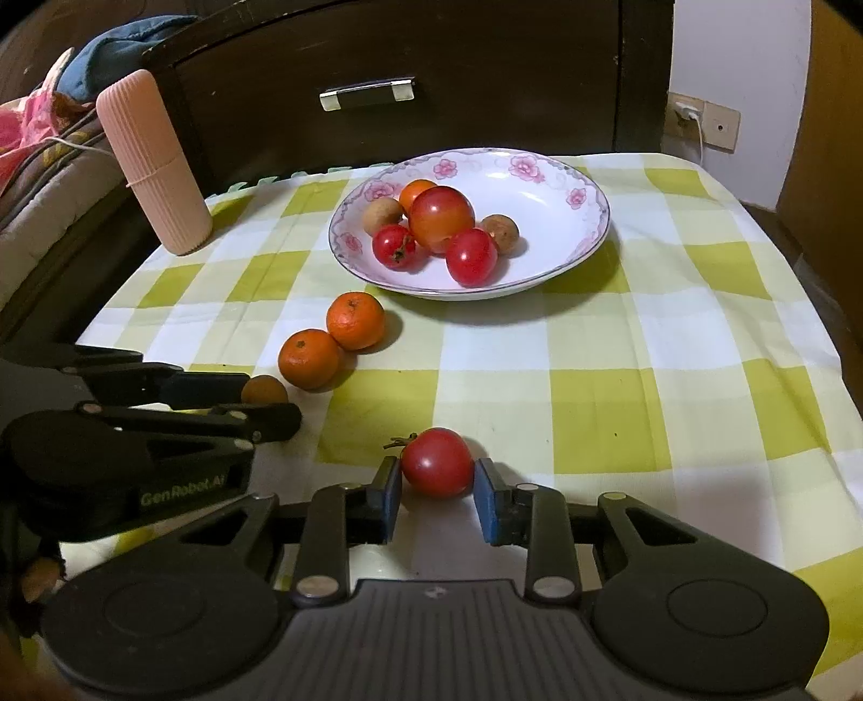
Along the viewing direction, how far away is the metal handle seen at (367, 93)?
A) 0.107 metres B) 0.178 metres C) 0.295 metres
C) 0.295 metres

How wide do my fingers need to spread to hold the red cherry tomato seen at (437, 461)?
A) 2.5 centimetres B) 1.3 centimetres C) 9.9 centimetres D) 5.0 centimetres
A) 2.5 centimetres

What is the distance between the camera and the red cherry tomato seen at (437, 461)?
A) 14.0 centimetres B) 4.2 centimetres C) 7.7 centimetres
A) 14.0 centimetres

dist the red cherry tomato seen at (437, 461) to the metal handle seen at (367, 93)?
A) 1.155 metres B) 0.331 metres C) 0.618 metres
B) 0.331 metres

